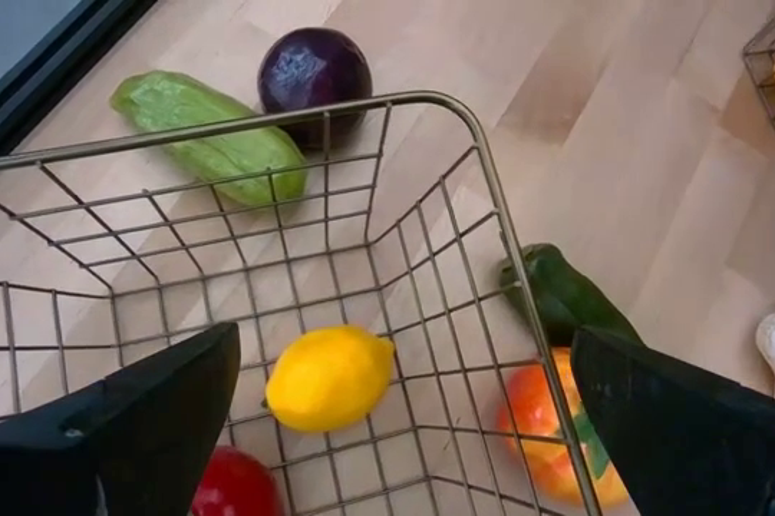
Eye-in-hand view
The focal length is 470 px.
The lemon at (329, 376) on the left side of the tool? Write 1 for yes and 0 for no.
1

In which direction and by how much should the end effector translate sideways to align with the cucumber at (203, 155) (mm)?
107 millimetres left.

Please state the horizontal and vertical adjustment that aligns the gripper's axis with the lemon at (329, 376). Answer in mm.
30 millimetres left and 77 millimetres down.

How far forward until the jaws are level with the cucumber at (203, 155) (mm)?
Roughly 177 millimetres.

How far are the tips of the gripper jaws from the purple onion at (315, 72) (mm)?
Roughly 215 millimetres.

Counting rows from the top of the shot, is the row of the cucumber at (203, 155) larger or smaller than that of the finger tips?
Smaller.

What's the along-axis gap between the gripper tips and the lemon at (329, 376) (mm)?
Roughly 102 millimetres.

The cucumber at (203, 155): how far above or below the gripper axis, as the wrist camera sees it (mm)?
22 millimetres up.

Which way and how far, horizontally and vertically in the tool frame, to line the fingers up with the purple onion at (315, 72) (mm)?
43 millimetres left and 68 millimetres up.

